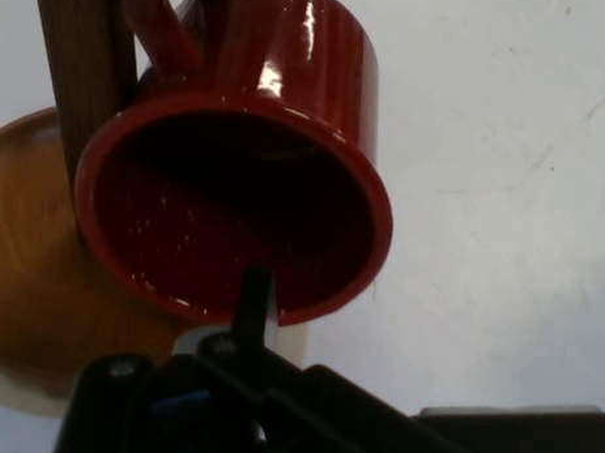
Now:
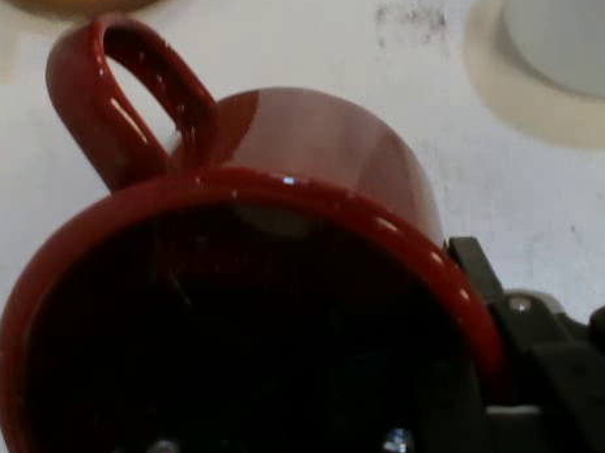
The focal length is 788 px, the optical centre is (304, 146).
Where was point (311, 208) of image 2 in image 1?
moved
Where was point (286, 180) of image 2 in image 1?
moved
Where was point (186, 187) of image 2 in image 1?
moved
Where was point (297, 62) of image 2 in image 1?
out of view
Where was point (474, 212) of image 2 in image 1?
out of view
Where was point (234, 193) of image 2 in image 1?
moved
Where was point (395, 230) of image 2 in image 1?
moved
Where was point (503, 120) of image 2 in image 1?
out of view
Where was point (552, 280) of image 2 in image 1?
out of view
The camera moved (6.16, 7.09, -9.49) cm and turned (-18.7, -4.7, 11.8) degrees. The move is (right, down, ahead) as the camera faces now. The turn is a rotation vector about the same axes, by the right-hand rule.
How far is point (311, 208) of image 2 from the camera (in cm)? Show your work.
Same point in image 1: it moved, so can't triangulate
Depth by eye: about 12.2 cm
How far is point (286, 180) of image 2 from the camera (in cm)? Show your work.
Same point in image 1: it moved, so can't triangulate
Depth by eye: about 12.3 cm
